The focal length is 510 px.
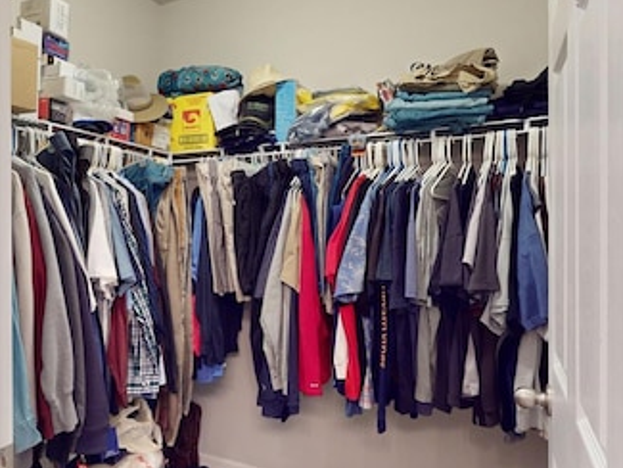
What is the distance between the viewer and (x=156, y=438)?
1955mm

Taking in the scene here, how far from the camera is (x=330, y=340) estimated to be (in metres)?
2.16

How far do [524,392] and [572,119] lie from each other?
1.60ft

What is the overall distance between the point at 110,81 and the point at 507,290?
1.71 m

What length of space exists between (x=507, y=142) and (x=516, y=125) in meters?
0.07

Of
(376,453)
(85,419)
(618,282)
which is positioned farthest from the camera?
(376,453)

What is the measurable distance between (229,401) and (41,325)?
4.67ft

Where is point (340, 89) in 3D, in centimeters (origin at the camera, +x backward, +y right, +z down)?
(-255, 12, -70)

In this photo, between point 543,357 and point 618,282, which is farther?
point 543,357

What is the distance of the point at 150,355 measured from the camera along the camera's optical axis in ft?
6.14

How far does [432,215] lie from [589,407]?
1.31m

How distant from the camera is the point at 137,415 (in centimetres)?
198

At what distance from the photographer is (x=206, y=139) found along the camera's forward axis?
2409mm

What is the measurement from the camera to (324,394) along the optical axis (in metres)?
2.45

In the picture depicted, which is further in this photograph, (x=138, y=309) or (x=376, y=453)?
(x=376, y=453)

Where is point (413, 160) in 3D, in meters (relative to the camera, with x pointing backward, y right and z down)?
(-2.19, 0.39, -0.30)

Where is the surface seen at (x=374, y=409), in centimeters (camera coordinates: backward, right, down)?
(-239, 26, 78)

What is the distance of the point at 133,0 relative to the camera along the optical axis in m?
2.67

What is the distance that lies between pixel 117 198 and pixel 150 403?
3.08 ft

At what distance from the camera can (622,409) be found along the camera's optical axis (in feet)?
1.73

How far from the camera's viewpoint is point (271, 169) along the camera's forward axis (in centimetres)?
222

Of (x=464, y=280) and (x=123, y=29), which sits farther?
(x=123, y=29)

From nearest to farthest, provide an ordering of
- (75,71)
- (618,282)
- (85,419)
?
(618,282)
(85,419)
(75,71)
